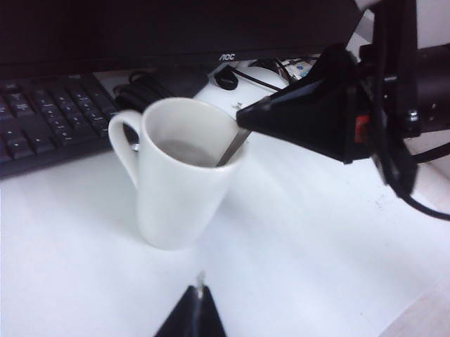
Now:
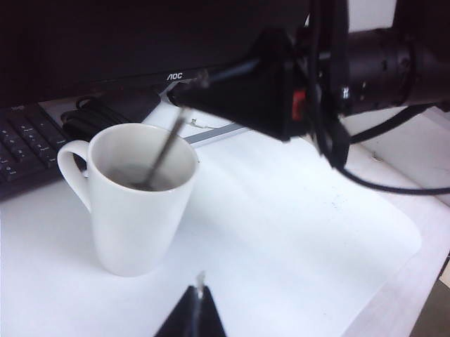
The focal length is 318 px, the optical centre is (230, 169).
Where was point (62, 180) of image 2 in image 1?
[111, 150]
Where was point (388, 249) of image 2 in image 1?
[432, 257]
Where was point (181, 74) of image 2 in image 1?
[233, 55]
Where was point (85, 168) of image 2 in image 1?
[135, 140]
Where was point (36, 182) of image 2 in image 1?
[87, 150]
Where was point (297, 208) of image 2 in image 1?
[338, 203]
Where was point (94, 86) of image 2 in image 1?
[149, 60]
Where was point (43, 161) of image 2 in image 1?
[96, 130]
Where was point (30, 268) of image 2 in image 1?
[76, 230]
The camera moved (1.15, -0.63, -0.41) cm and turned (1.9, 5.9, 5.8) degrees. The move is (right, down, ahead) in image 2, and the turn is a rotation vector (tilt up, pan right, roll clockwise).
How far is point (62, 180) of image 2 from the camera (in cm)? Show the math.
Match in image 1: (111, 150)
Lens distortion: small
With the camera's turn undone = (111, 150) rotated by (-1.9, -5.9, -5.8) degrees = (71, 174)
Shift in x = 71 - 62 = 9 px, too small to triangulate
Estimated depth ≈ 35.7 cm
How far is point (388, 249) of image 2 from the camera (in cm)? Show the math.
Match in image 1: (432, 257)
Lens distortion: small
With the camera's turn undone = (432, 257) rotated by (-1.9, -5.9, -5.8) degrees = (398, 245)
Shift in x = 398 - 388 = 10 px
Pixels from centre = 398 - 230 = 168 px
Depth = (focal length * move right - pixels from centre * move ahead) / shift = (318 * 1.15 - 168 * (-0.41)) / 10 = (365.7 - (-68.88)) / 10 = 434.58 / 10 = 43.5 cm
